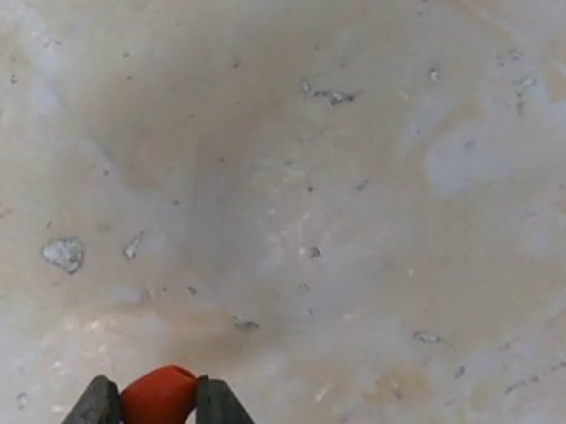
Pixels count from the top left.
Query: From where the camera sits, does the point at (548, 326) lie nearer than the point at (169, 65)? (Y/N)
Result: N
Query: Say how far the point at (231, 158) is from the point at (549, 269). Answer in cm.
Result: 7.7cm
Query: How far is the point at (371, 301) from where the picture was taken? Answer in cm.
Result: 17.1cm
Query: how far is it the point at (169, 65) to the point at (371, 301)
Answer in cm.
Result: 6.9cm
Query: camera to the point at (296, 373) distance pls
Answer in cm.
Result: 17.4cm
